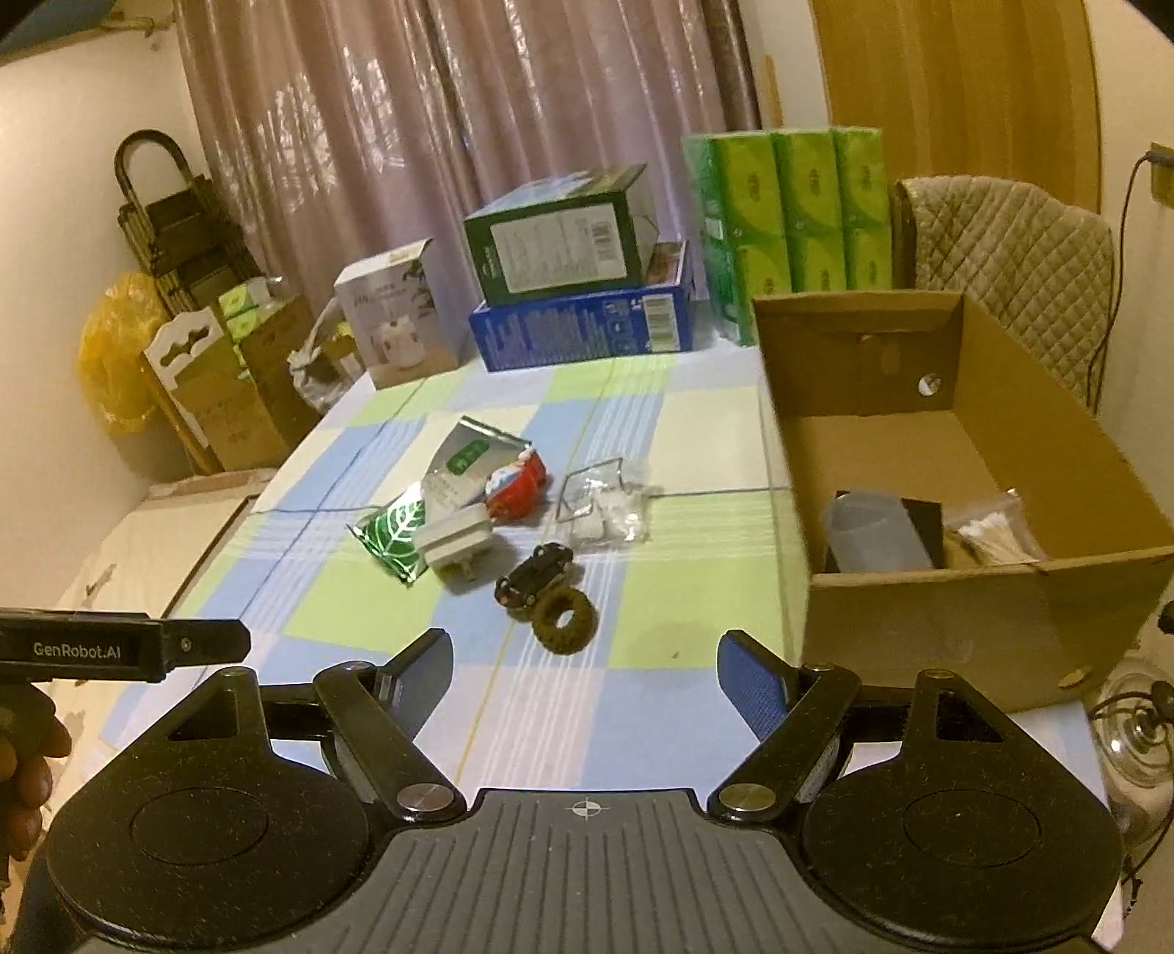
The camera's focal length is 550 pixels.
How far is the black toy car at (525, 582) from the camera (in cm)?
41.4
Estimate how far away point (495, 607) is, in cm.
41.2
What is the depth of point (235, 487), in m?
1.259
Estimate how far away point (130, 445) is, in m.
1.362
